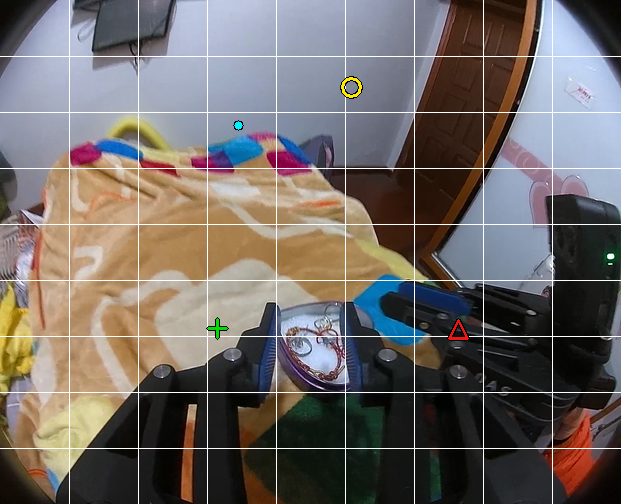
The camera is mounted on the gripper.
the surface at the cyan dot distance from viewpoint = 122 cm.
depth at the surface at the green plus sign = 23 cm.
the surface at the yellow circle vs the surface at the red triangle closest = The surface at the red triangle.
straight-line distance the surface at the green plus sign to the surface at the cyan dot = 132 cm.
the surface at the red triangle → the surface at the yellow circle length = 172 cm.
